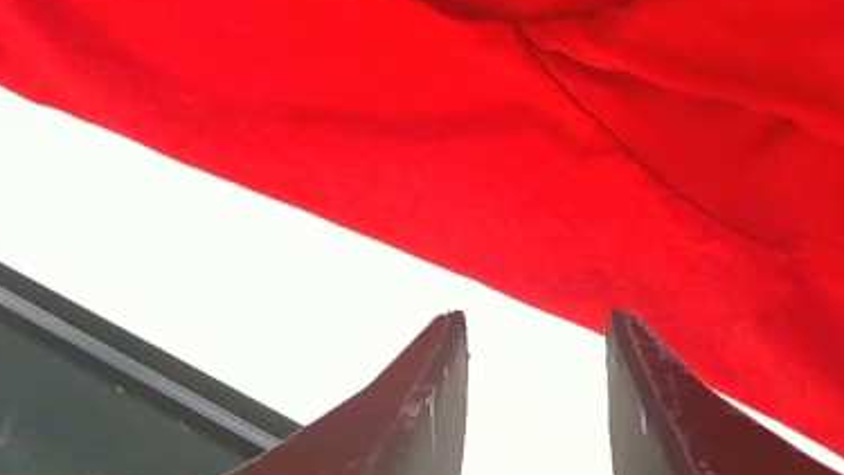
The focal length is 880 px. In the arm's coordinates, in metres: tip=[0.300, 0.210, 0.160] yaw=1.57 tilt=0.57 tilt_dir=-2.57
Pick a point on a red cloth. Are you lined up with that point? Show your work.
Red cloth: at (797, 21)
Spot straight below the gripper: (691, 115)
Gap right in the picture ~ 0.029 m
Gap up in the picture ~ 0.031 m
Picture right, in the arm's axes = (cos(yaw), sin(yaw)) = (cos(1.57), sin(1.57)) = (0.001, 1.000)
Picture up, in the arm's axes = (-sin(yaw), cos(yaw)) = (-1.000, 0.001)
Move = gap right * picture right + gap up * picture up = 0.029 * (0.001, 1.000) + 0.031 * (-1.000, 0.001) = (-0.031, 0.029) m
Goal = tip + move = (0.300, 0.210) + (-0.031, 0.029) = (0.269, 0.239) m
Length of the move = sqrt((-0.031)**2 + 0.029**2) = 0.042 m
Lined up (within 0.02 m)? 0.042 >= 0.02, so no
